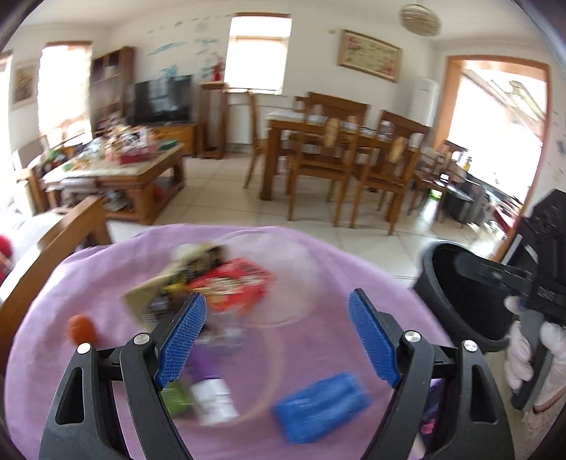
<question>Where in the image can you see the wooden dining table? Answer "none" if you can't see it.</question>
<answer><281, 126></answer>
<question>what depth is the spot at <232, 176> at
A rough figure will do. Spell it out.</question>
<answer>Two hundred fifty centimetres</answer>
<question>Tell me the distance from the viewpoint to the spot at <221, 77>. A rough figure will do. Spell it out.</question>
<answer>Two hundred forty-seven centimetres</answer>
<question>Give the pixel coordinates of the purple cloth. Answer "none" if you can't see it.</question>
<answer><102, 284></answer>
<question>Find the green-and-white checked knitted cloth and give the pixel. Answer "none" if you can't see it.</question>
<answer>none</answer>
